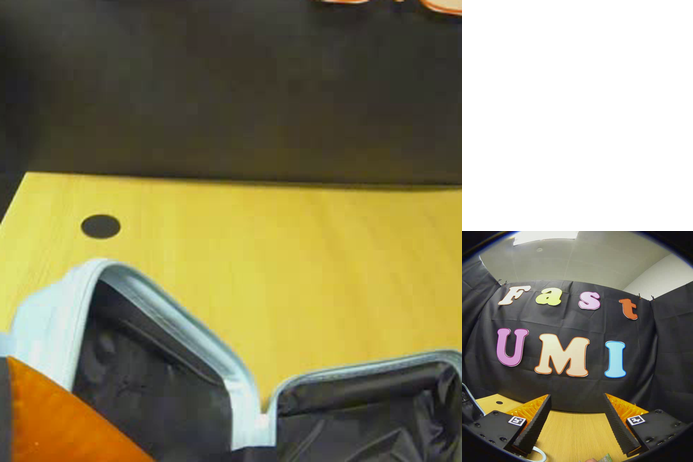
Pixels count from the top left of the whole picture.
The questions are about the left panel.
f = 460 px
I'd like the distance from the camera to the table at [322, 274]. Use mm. 596 mm.
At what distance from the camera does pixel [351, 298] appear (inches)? 22.4 in.
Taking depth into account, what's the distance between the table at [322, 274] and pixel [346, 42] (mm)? 349 mm.
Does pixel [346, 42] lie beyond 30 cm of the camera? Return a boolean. True
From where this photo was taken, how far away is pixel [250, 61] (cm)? 59.0 cm.
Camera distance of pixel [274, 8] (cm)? 54.2 cm.
